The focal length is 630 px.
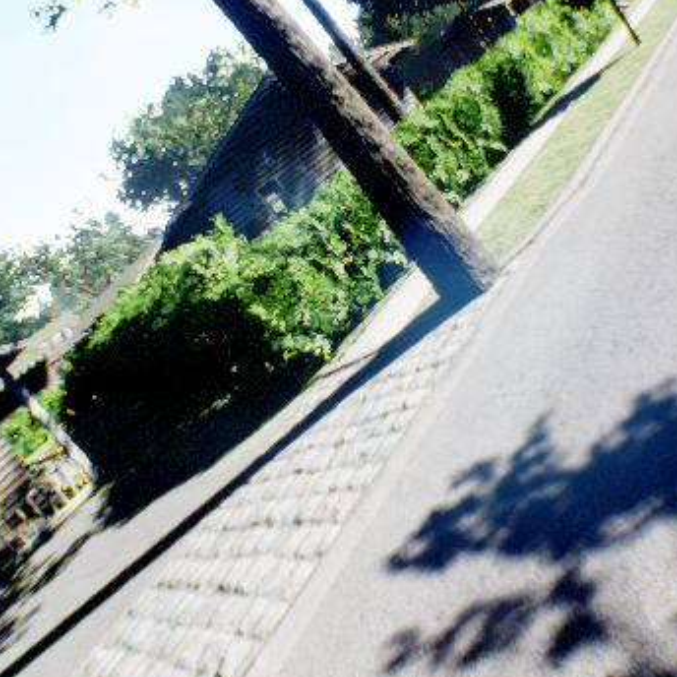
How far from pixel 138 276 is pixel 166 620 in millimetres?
47995

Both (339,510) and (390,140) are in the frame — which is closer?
(339,510)

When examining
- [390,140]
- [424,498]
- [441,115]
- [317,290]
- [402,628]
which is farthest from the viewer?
[441,115]

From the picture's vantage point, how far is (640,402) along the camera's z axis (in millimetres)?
4263

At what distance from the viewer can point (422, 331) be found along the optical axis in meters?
8.39

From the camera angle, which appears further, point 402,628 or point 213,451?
point 213,451

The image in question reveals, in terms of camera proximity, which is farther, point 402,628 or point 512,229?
point 512,229

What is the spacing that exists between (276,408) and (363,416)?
3278 millimetres

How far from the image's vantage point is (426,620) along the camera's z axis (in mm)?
4129

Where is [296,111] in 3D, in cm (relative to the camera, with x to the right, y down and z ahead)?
(-171, -919, 2423)

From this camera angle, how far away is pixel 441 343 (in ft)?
24.8

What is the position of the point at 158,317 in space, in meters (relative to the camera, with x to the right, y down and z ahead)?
(-2.89, -0.40, 10.33)

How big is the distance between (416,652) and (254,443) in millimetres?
5944

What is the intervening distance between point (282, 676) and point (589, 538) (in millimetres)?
2345

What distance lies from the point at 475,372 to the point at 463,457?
1281mm

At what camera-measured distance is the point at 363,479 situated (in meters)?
6.19

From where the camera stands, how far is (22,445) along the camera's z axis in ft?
126

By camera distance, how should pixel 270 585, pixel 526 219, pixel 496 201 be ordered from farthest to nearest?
pixel 496 201
pixel 526 219
pixel 270 585

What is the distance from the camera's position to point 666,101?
9.51 metres

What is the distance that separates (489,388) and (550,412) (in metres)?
1.00

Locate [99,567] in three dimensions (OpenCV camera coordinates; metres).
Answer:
(-3.46, 3.22, 9.98)

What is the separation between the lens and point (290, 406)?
32.8ft

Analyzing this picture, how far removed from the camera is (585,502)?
392cm
